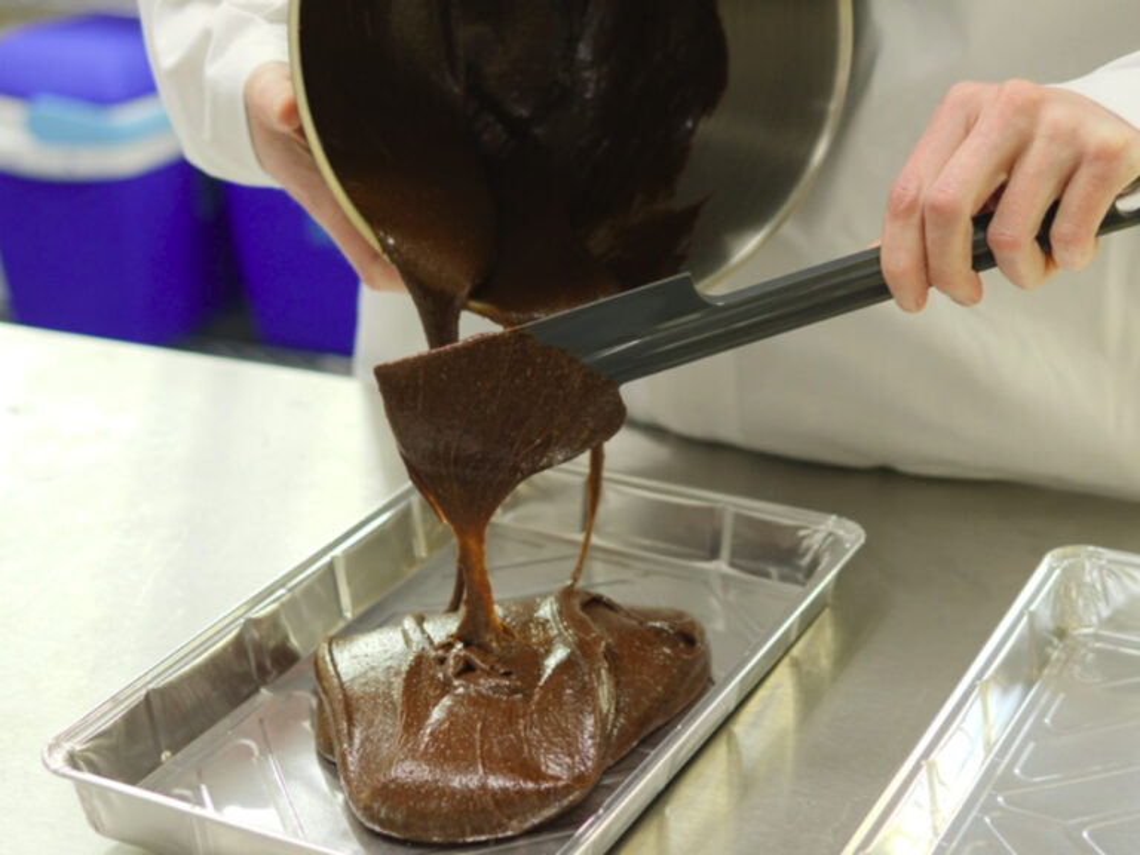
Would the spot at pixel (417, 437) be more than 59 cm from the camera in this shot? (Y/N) Y
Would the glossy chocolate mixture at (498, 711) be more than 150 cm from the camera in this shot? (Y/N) N
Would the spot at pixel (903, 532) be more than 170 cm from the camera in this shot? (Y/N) N
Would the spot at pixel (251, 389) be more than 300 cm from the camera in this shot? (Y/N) N
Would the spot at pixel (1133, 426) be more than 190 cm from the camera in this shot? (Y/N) N
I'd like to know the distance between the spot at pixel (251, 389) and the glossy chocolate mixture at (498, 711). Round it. 38 cm
